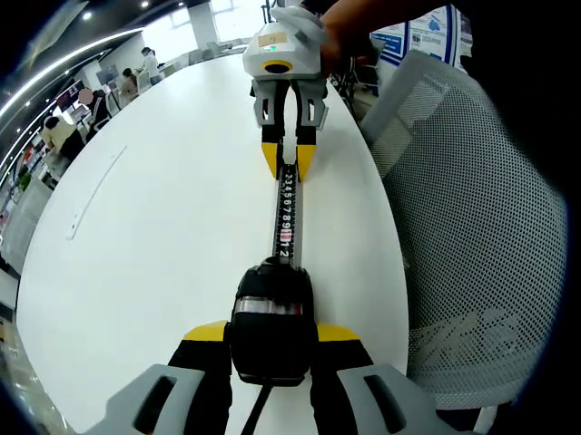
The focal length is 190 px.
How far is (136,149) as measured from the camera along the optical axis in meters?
0.37

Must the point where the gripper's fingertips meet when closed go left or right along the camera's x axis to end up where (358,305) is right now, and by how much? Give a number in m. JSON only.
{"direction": "right", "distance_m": 0.071}

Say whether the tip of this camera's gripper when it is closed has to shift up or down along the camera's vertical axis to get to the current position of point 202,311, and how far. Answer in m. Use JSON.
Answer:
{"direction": "down", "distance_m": 0.024}

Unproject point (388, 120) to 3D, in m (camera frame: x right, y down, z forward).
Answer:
(0.192, -0.193, 0.259)

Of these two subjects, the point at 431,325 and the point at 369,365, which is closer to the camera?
the point at 369,365

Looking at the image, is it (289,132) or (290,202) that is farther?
(289,132)

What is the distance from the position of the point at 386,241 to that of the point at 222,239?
18.3 cm

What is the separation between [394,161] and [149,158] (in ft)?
1.54

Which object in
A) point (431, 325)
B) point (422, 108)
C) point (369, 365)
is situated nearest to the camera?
point (369, 365)

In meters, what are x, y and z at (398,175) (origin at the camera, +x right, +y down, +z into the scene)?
(0.173, -0.079, 0.234)

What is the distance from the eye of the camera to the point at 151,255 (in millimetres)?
207

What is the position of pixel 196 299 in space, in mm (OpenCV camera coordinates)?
(-86, 73, 177)

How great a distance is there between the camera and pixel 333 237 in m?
0.20

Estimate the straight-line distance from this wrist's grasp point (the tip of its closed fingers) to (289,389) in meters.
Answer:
0.09

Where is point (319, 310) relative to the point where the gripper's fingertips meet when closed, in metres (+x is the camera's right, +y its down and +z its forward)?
(0.033, 0.016, 0.049)

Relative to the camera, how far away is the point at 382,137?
0.907 ft

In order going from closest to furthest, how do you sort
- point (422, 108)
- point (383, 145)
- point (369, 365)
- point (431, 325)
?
point (369, 365)
point (431, 325)
point (422, 108)
point (383, 145)

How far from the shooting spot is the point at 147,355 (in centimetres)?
14.3

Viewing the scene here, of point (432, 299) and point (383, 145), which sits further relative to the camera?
point (383, 145)

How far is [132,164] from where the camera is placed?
32.8 centimetres

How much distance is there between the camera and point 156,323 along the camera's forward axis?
0.16 m

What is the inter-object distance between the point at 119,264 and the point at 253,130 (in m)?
0.32

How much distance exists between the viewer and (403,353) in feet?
0.43

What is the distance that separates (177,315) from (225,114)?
41.1cm

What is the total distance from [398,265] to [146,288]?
290 millimetres

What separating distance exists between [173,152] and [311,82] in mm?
287

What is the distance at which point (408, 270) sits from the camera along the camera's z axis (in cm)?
18.9
